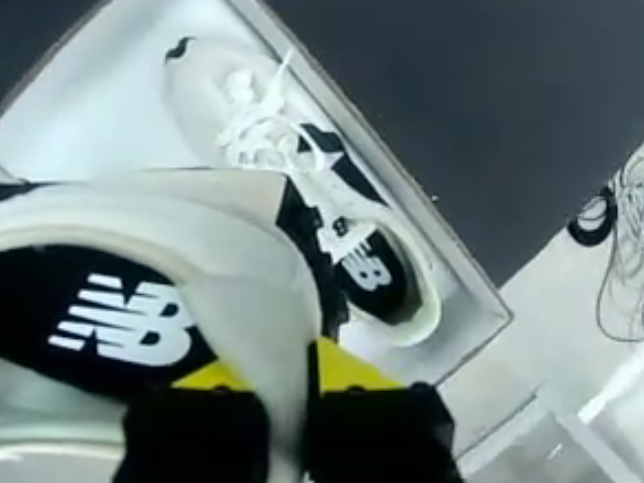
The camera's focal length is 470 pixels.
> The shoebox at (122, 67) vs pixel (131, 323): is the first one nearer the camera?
no
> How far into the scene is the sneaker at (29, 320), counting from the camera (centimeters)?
~13.1 centimeters
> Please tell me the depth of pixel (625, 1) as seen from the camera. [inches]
~15.0 inches
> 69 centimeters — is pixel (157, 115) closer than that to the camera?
yes
